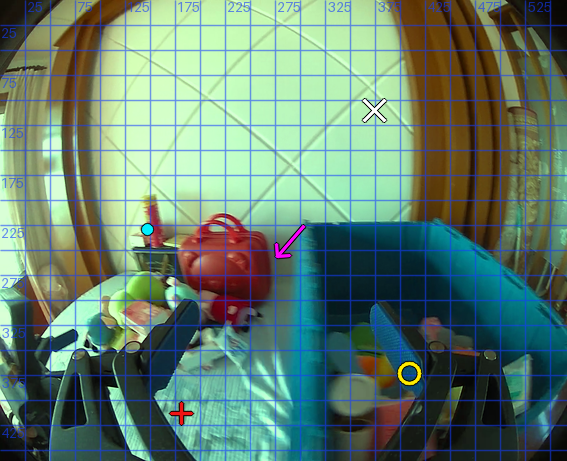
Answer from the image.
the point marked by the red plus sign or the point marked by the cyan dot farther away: The point marked by the cyan dot
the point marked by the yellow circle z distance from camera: 2.5 in
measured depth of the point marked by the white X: 24.9 in
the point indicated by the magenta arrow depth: 34.4 in
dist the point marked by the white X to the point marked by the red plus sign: 41.8 in
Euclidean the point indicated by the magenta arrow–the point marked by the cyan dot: 22.0 in
